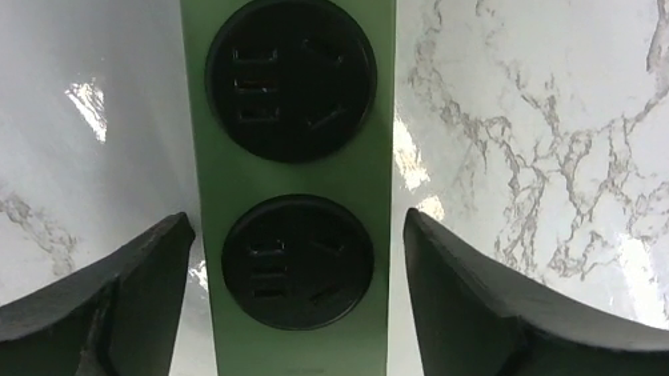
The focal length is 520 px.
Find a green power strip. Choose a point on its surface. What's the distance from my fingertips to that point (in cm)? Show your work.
Where the fingertips would meet: at (295, 227), depth ≈ 14.9 cm
Green power strip: at (276, 372), depth ≈ 13.8 cm
Forward = object depth − fingertip depth = 13.8 − 14.9 = -1.1 cm
Right of the fingertips ≈ -0.5 cm
Down from the fingertips ≈ 3.7 cm
Straight-line distance = √(forward² + right² + down²) = √((-1.1)² + (-0.5)² + 3.7²) = 3.9 cm
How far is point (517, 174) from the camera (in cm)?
16.5
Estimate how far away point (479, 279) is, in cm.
9.5
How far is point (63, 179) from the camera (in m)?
0.14
